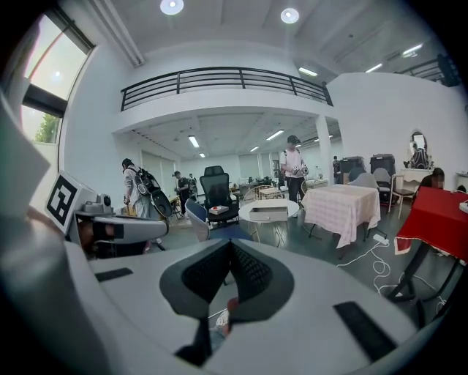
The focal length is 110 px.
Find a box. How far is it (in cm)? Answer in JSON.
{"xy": [267, 207], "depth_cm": 71.7}
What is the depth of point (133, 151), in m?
2.519
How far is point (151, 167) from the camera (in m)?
3.769
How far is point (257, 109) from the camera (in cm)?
219.2
